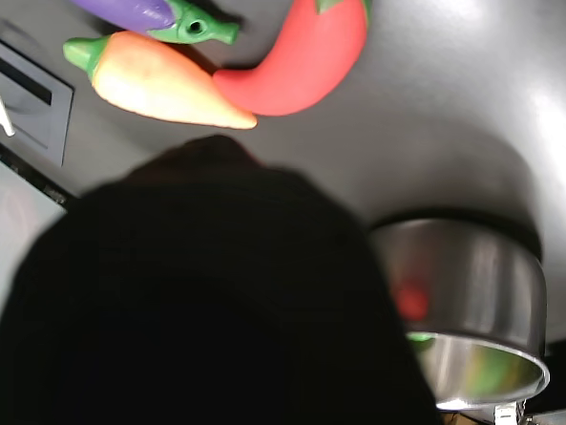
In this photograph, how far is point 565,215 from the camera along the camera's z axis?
9.41 inches

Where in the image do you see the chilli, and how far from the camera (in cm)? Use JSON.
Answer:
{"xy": [306, 57], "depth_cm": 17.8}

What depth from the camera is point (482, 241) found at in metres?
0.253

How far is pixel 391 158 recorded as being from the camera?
25.9cm

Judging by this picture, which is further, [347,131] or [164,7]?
[347,131]

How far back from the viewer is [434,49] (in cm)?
18.8

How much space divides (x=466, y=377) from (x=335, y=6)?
0.367 metres

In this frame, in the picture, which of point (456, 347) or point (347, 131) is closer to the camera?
point (347, 131)

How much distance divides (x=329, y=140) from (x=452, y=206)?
10.1 centimetres

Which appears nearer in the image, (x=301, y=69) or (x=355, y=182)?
(x=301, y=69)

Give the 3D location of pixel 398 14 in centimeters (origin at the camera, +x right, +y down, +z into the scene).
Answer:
(5.8, -9.9, 18.0)

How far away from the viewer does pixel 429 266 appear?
250 millimetres

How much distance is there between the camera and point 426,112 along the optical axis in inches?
8.74

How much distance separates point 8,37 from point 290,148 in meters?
0.278

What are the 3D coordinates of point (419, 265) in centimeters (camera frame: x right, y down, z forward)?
(8.8, 3.4, 25.4)

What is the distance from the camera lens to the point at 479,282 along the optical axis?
0.233 m

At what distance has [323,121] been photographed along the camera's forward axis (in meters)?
0.255

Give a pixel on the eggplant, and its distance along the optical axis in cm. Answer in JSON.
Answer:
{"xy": [139, 4], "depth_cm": 18.7}

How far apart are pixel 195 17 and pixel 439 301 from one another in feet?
0.705
